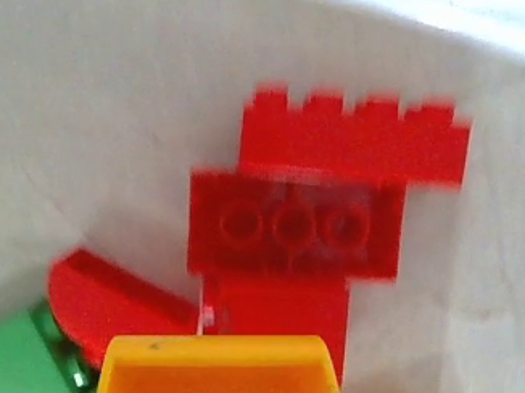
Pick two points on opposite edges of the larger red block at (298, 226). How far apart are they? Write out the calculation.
Actual size ≈ 6.3 cm
Endpoints: (190, 222), (399, 230)
Apparent size = √((399 − 190)² + (230 − 222)²) = 209 px
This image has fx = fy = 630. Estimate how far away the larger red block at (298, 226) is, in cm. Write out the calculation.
Distance from the camera = focal length × actual size ÷ apparent size = 630 × 6.3 ÷ 209 = 19.0 cm
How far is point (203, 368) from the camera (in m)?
0.08
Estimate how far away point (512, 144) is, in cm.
20.5
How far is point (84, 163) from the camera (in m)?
0.21
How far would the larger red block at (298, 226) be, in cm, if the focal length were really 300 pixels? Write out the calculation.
Distance from the camera = focal length × actual size ÷ apparent size = 300 × 6.3 ÷ 209 = 9.0 cm
